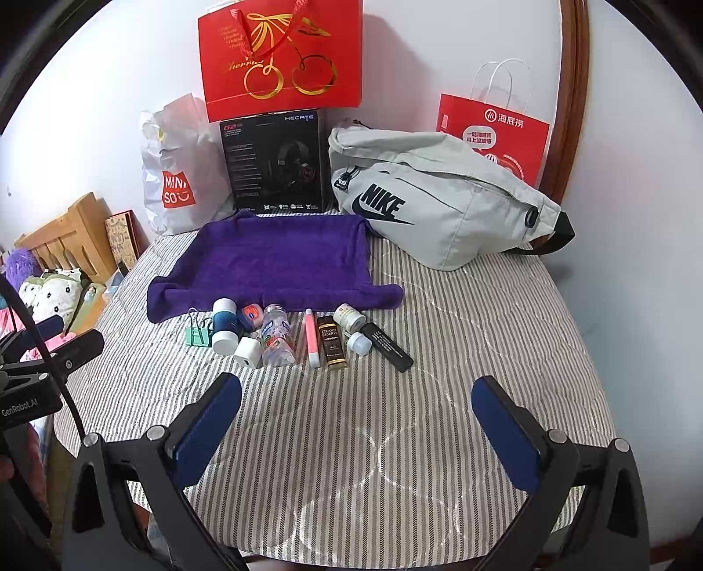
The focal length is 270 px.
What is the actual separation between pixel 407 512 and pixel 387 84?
0.703 metres

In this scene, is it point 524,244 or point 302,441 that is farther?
point 524,244

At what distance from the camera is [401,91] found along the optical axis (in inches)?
17.60

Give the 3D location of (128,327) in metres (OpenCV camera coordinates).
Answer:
(-0.400, 0.051, 0.344)

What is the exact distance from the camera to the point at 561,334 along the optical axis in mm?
347

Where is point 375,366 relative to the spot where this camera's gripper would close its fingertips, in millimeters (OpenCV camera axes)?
(20, 45, 188)

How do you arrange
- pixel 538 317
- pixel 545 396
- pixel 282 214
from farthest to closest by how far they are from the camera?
pixel 282 214 > pixel 538 317 > pixel 545 396

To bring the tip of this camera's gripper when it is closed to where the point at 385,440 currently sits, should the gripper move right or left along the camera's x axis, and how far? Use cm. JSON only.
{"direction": "right", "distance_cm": 2.8}

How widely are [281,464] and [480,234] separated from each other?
39.4cm

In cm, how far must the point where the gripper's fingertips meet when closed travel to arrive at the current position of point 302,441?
17.5

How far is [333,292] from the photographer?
0.352m

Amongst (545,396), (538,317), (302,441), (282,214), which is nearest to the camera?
(302,441)

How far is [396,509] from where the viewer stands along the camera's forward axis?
0.200 meters

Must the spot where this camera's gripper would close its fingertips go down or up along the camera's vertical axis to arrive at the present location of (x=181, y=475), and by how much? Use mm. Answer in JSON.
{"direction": "down", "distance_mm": 17}

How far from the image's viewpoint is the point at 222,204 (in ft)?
1.785

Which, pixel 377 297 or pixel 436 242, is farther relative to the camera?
pixel 436 242

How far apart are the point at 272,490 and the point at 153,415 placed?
18.7 cm

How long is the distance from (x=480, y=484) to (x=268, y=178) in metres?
0.629

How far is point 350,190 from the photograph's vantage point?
1.629 feet

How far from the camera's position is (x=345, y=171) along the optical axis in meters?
0.511

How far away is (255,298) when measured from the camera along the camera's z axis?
35.7 cm

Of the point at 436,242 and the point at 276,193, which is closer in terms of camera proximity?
the point at 436,242

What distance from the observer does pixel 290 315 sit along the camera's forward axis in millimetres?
374

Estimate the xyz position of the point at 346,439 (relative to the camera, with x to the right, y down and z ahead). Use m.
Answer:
(-0.012, 0.146, 0.253)

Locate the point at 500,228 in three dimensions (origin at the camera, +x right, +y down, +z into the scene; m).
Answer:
(0.213, -0.104, 0.352)

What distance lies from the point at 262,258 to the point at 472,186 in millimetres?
363

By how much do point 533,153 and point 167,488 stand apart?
669 mm
